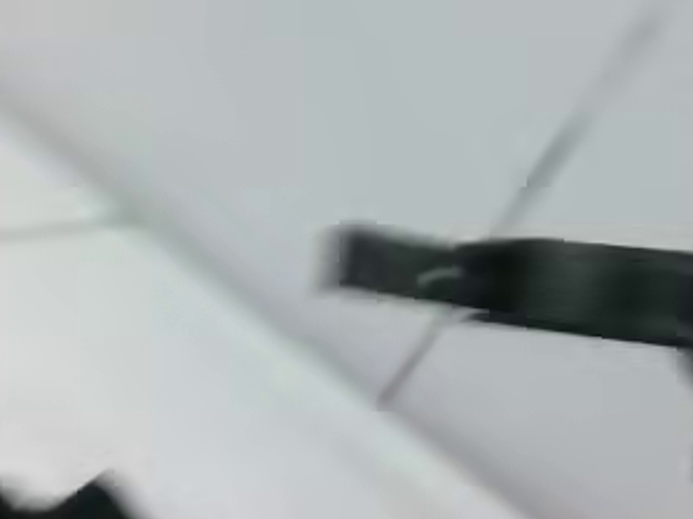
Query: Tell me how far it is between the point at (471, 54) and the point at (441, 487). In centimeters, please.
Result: About 25.0 centimeters.
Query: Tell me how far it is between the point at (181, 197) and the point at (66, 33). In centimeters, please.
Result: About 13.2 centimeters.
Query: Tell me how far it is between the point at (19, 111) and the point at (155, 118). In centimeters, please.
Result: About 9.6 centimeters.
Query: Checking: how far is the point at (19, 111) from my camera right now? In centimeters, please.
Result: Maybe 91.8 centimeters.
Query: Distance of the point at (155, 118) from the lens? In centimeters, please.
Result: It's roughly 89.4 centimeters from the lens.
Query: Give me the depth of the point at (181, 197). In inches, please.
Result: The depth is 35.2 inches.
